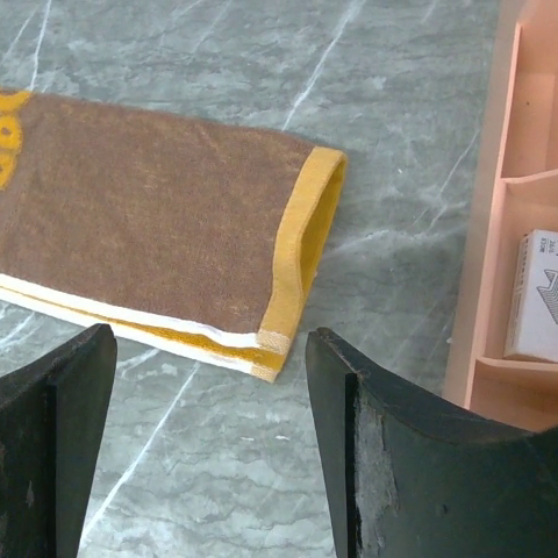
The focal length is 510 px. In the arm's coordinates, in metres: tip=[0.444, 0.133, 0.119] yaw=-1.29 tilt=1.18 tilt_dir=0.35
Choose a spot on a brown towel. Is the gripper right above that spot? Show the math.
Brown towel: pixel (131, 217)
Where the gripper would land: (255, 380)
Error right in the picture ≈ -0.070 m
Error up in the picture ≈ 0.093 m
Picture right, in the arm's axes = (cos(yaw), sin(yaw)) = (cos(-1.29), sin(-1.29)) = (0.277, -0.961)
Picture up, in the arm's axes = (-sin(yaw), cos(yaw)) = (0.961, 0.277)
Move = error right · picture right + error up · picture up = -0.070 · (0.277, -0.961) + 0.093 · (0.961, 0.277) = (0.070, 0.093) m
Goal = tip + move = (0.444, 0.133) + (0.070, 0.093) = (0.514, 0.226) m
Length of the move = √(0.070² + 0.093²) = 0.116 m
Lined up (within 0.02 m)? 0.116 ≥ 0.02, so no
